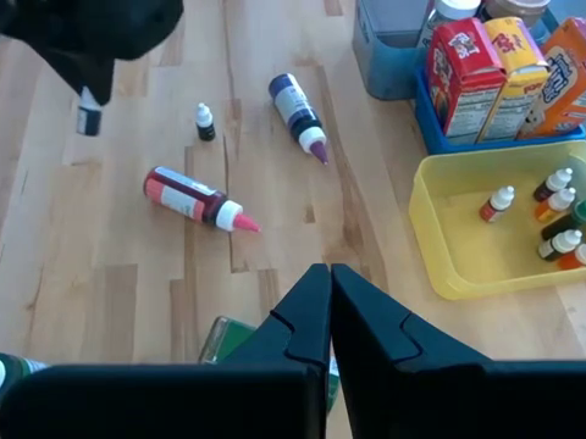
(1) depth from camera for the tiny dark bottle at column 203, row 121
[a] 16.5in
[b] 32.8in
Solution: a
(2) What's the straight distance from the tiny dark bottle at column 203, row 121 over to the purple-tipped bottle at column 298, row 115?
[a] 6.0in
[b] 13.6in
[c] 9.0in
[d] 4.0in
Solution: d
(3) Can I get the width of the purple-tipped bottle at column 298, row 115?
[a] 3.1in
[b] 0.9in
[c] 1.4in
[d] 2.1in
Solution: c
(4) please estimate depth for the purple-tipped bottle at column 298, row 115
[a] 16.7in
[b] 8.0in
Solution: a
